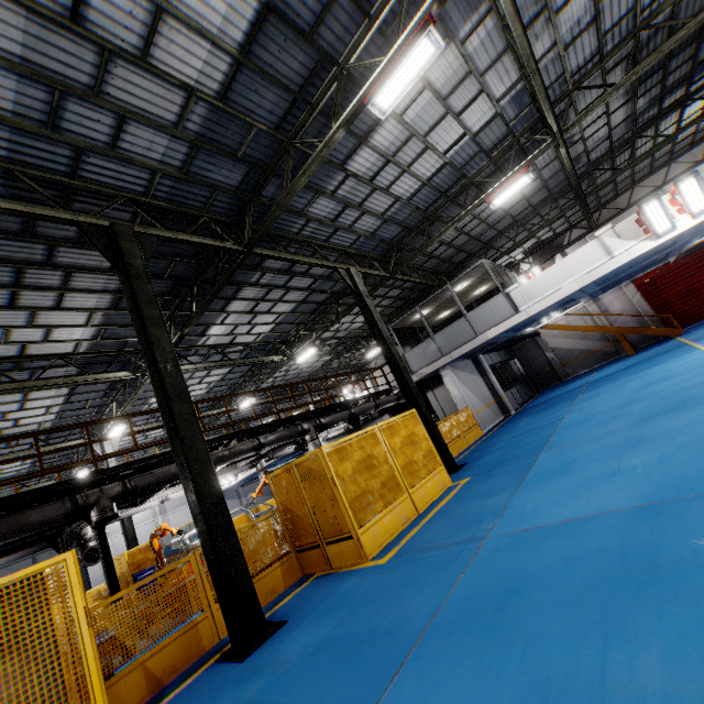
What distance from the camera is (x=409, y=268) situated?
1823cm

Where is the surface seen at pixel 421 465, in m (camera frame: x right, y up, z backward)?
(1.81, -2.95, -9.11)

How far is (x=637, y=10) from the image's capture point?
953 centimetres

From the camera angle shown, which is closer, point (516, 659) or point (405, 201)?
point (516, 659)

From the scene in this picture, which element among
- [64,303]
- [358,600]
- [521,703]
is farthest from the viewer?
[64,303]

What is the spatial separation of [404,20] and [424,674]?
31.3 feet

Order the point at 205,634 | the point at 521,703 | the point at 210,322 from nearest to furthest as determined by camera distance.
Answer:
the point at 521,703 → the point at 205,634 → the point at 210,322

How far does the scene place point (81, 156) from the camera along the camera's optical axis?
691 cm

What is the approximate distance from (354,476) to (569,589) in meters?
4.61

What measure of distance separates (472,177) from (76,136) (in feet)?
39.5

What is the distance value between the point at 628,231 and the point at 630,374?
17.8 feet

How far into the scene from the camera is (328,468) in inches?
275

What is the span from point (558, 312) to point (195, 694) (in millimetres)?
21336

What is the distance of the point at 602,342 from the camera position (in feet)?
77.6

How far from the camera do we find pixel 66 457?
22.2 m

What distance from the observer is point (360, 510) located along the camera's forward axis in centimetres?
700

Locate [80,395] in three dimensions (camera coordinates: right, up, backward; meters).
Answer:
(-12.11, -1.94, -15.72)

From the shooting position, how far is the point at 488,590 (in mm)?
3752

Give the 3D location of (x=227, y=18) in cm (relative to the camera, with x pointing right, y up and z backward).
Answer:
(-211, 564, -595)

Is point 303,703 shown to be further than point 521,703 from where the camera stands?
Yes

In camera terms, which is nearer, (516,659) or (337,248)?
(516,659)

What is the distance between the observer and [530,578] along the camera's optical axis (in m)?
3.61

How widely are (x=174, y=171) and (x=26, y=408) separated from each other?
13.4m
